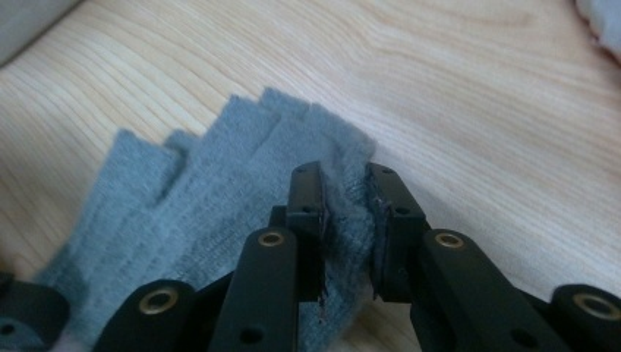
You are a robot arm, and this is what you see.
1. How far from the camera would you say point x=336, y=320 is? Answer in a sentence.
The estimated depth of point x=336, y=320 from the camera is 0.087 m.
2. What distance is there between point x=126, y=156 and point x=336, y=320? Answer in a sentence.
Going straight from point x=126, y=156 to point x=336, y=320 covers 0.103 m.
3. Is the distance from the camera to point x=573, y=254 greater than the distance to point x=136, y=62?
No.
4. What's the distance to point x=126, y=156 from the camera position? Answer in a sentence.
The camera depth at point x=126, y=156 is 0.129 m.
